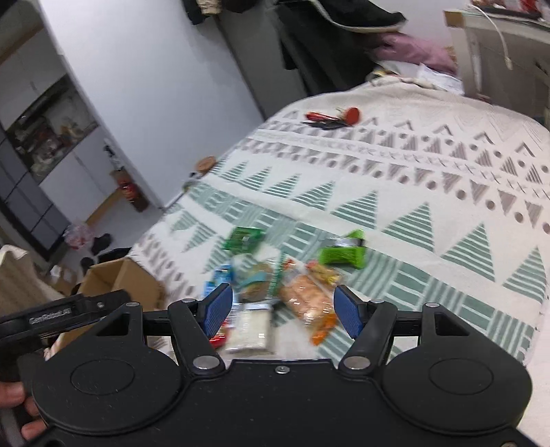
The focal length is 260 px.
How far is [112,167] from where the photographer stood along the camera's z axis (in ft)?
7.00

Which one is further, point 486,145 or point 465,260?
point 486,145

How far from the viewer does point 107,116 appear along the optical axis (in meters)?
1.05

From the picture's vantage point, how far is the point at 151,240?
20.85 inches

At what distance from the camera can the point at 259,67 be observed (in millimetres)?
1391

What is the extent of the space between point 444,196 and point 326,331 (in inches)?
9.30

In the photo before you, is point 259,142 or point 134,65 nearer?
point 259,142

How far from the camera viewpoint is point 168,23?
1.04m

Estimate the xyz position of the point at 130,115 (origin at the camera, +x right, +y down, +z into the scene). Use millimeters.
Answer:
(-844, -610, 1145)

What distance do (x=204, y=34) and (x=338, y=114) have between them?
131.0 centimetres

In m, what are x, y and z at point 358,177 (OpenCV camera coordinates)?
(0.123, -0.078, 0.400)

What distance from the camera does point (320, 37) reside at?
61.5 cm

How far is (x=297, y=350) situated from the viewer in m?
0.24

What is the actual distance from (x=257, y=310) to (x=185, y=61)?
155.0 centimetres

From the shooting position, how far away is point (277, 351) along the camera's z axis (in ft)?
0.82

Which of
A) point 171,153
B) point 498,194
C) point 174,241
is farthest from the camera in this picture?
point 171,153

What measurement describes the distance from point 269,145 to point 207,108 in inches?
43.71

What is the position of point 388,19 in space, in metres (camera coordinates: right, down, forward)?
(0.310, -0.602, 0.517)

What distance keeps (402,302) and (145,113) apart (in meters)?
1.50

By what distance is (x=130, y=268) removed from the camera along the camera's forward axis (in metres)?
0.34

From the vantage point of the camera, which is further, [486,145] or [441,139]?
[441,139]

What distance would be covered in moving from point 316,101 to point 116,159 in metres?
1.44

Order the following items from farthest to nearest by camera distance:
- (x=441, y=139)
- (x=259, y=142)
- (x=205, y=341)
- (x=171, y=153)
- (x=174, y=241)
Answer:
1. (x=171, y=153)
2. (x=259, y=142)
3. (x=174, y=241)
4. (x=441, y=139)
5. (x=205, y=341)
